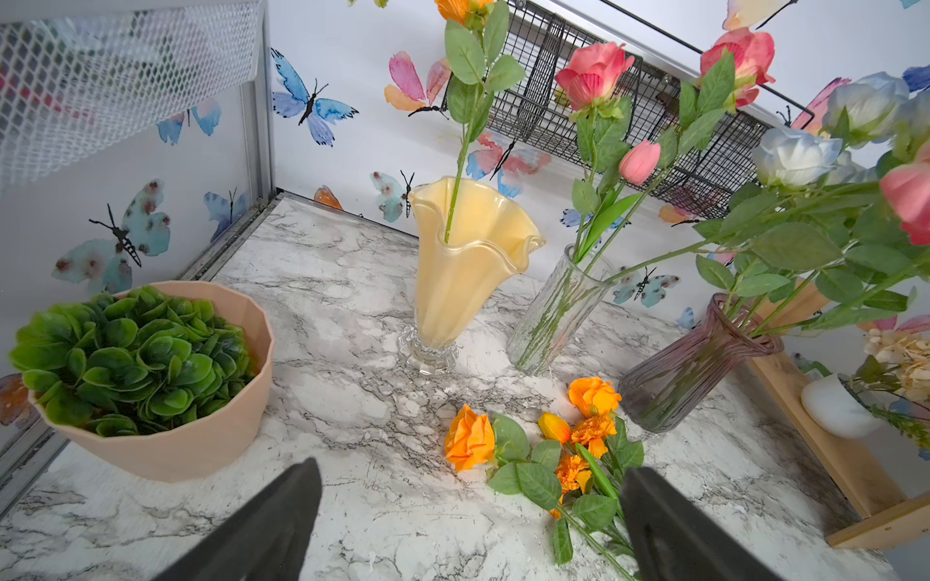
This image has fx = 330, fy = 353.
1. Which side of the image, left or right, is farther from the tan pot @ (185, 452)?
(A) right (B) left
(A) right
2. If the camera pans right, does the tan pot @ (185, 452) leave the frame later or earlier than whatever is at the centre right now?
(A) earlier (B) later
(A) earlier
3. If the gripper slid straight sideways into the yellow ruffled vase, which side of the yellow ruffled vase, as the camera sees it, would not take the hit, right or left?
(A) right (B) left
(A) right
